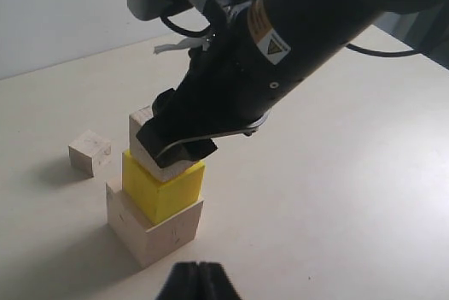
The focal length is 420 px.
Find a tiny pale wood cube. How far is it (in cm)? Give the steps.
Pixel: (90, 151)
Edge pixels: (72, 143), (106, 162)
Size in pixels = sqrt((106 - 72)**2 + (162 - 143)**2) = 39 px
Physical size ~ 5.2 cm
Depth = focal length * physical size / size in pixels = 420 * 5.2 / 39 = 56.0 cm
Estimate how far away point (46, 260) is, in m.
0.482
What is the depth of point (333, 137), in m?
0.689
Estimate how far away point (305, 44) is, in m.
0.261
